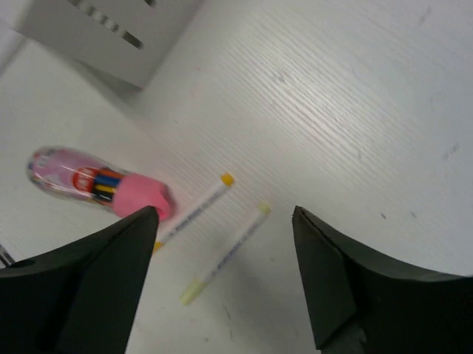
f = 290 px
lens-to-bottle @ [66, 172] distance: 10.0 inches.
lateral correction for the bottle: 5.7 inches left.
